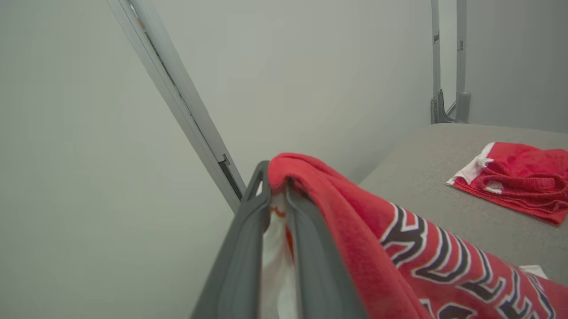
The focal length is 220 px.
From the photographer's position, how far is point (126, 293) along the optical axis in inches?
19.35

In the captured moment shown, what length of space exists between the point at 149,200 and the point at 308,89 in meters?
0.494

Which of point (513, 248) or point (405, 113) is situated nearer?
point (513, 248)

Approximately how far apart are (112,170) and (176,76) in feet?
0.754

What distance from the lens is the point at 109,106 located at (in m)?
0.400

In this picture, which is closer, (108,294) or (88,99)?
(88,99)

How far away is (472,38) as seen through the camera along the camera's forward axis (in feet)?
2.767

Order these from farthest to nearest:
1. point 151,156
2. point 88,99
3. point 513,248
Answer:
point 151,156 > point 88,99 > point 513,248

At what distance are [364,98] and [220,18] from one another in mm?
519

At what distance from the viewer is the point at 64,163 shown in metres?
0.381

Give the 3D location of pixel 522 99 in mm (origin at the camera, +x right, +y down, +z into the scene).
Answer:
(944, -210, 805)

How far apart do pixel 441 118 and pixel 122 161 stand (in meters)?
1.267

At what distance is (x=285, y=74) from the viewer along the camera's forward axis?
0.579 metres

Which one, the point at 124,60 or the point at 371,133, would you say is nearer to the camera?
the point at 124,60

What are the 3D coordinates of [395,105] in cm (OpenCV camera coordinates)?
(44.8, -19.1, 85.9)

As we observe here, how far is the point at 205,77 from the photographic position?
1.574ft

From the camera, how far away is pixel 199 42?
17.97 inches

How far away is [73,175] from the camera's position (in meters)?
0.392

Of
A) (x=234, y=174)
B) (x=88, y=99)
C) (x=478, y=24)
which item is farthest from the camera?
(x=478, y=24)

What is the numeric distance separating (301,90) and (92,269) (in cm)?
65.2

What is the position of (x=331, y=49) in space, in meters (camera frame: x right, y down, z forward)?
(0.141, -0.303, 0.633)

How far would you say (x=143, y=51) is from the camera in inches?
16.21

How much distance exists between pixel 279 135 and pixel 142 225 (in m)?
0.397
